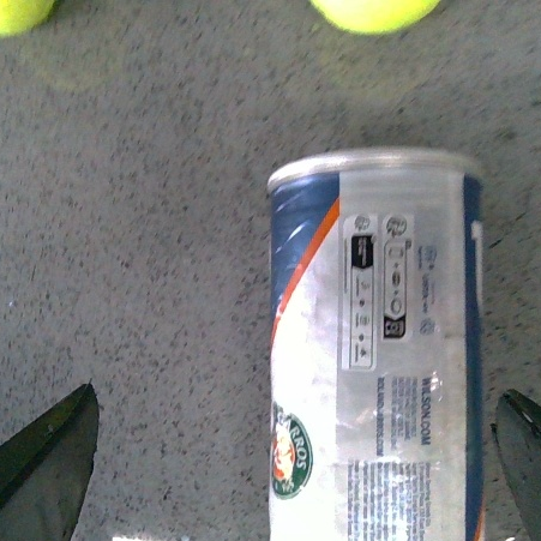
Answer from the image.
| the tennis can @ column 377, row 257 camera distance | 14.1cm |
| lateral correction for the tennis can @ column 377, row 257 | right by 3.0cm |
